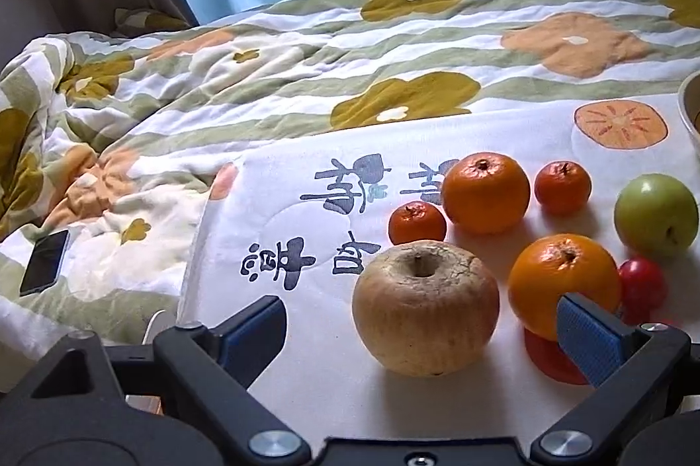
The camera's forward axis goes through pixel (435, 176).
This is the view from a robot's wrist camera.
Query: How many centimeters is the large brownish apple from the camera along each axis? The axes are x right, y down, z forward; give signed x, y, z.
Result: [0.1, 5.0, 22.2]
